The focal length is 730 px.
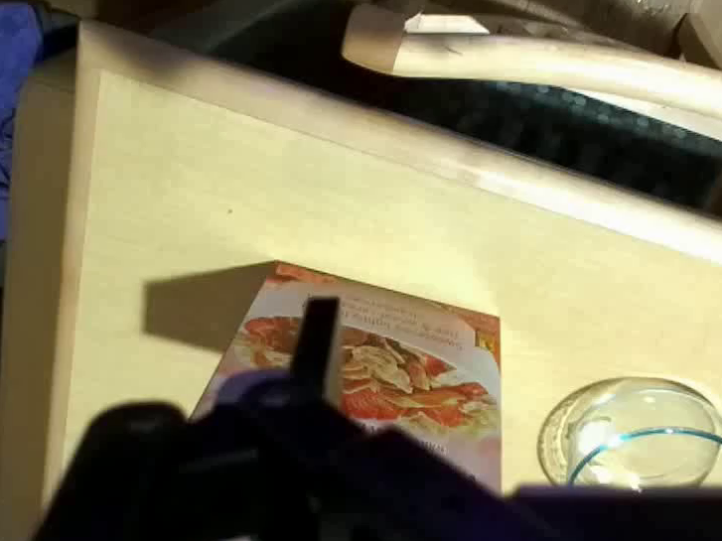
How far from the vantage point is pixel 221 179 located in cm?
57.3

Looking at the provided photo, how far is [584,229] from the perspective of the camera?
0.553 m

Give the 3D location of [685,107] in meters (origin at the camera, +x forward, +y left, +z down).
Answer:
(0.396, -0.182, -0.091)

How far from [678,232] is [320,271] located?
0.284 metres

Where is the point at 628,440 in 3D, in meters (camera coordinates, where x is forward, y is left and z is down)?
(0.630, -0.233, 0.148)

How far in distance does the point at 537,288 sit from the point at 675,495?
500 millimetres

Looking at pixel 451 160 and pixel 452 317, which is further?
pixel 452 317

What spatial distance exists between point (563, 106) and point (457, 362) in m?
0.429

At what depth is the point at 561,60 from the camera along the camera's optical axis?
38.9 centimetres

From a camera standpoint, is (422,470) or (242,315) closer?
(422,470)

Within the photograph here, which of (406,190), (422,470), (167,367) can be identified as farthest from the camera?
(167,367)

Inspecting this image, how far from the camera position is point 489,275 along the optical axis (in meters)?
0.584

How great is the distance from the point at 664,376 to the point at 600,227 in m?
0.157

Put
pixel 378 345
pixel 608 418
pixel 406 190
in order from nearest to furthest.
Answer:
1. pixel 378 345
2. pixel 406 190
3. pixel 608 418

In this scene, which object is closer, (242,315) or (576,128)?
(242,315)

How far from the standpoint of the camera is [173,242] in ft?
1.996

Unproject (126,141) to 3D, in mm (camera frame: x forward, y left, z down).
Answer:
(569, 180, -100)

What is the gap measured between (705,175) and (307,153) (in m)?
0.546

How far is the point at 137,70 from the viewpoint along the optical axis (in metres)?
0.537

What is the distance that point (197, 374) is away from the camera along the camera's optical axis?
67.6 cm

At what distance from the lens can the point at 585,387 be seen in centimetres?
62.8

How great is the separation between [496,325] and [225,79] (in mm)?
282

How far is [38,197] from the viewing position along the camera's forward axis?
2.094ft
